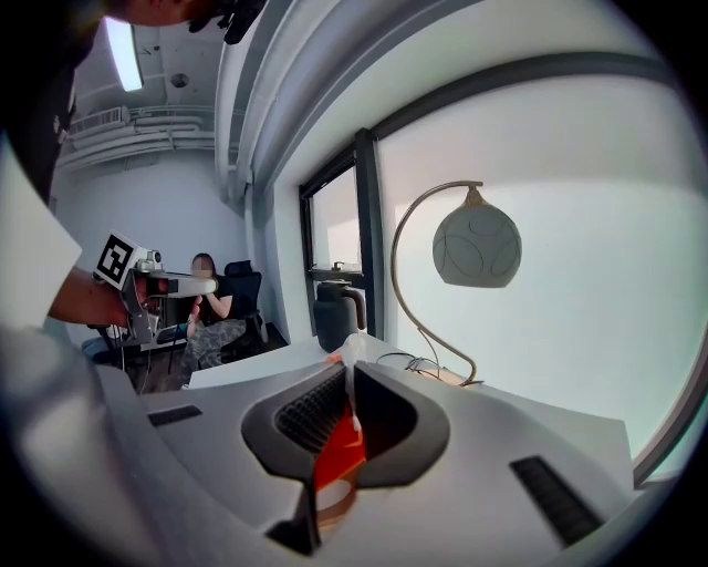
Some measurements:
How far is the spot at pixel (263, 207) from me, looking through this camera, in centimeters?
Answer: 185.2 centimeters
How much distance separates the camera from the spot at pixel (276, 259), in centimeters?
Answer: 157.8 centimeters
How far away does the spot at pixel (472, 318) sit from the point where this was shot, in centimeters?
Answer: 60.0 centimeters
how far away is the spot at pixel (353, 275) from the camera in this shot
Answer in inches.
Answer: 42.8 inches
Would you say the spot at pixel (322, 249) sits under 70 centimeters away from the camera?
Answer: No
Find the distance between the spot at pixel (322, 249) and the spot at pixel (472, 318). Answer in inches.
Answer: 50.1 inches
